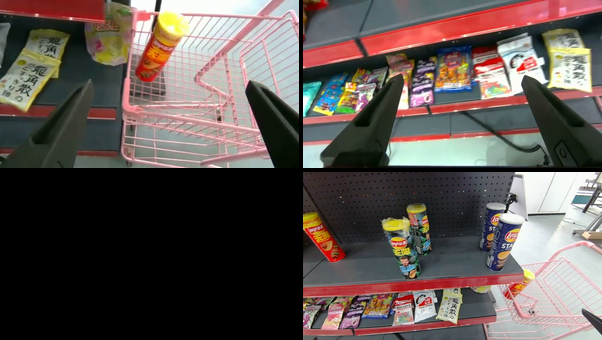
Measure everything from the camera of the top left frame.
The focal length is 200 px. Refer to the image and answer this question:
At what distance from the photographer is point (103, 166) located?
39.51 inches

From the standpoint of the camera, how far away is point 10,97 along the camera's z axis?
586 mm

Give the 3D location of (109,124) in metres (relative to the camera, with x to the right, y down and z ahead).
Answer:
(-0.201, 0.205, 0.997)

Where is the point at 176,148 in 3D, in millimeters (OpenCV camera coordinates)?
(142, 351, 1059)

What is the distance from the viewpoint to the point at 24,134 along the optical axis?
93.0 cm

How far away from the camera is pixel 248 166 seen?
1.09m

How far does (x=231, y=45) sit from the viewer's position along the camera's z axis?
69.6 cm

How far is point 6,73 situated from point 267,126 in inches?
29.30

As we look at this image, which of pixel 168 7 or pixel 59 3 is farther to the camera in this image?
pixel 168 7

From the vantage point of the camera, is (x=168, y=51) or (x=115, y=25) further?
(x=115, y=25)

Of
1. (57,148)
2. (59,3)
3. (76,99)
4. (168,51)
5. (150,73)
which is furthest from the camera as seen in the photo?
(150,73)

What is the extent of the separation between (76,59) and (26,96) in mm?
194

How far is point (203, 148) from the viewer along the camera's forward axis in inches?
42.55

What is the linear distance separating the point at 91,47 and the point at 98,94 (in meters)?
0.16

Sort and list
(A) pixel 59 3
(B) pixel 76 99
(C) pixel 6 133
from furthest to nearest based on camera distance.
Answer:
(C) pixel 6 133, (A) pixel 59 3, (B) pixel 76 99

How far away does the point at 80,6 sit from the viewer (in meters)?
0.28

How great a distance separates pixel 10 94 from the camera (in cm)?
58.9

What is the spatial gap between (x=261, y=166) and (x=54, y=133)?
51.27 inches

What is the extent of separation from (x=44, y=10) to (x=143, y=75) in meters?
0.32

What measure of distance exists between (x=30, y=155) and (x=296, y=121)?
107 mm

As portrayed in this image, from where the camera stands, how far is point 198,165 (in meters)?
1.03

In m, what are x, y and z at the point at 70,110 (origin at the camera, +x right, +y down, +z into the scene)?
(-0.037, 0.012, 0.093)

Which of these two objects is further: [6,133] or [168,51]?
[6,133]
